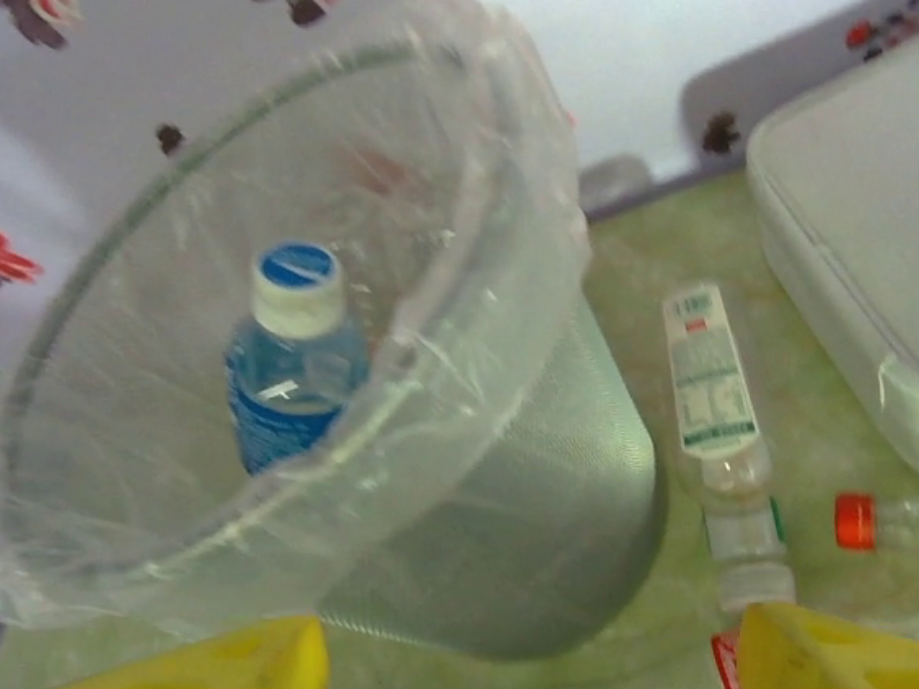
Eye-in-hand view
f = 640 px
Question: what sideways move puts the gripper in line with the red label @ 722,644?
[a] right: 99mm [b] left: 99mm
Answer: a

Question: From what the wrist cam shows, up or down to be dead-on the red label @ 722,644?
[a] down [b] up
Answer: a

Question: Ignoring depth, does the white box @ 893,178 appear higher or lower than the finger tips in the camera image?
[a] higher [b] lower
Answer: a

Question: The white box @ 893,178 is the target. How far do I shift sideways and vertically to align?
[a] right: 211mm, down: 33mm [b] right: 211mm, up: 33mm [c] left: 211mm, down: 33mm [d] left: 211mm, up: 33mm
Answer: b

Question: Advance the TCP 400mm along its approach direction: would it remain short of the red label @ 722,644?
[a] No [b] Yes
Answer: a

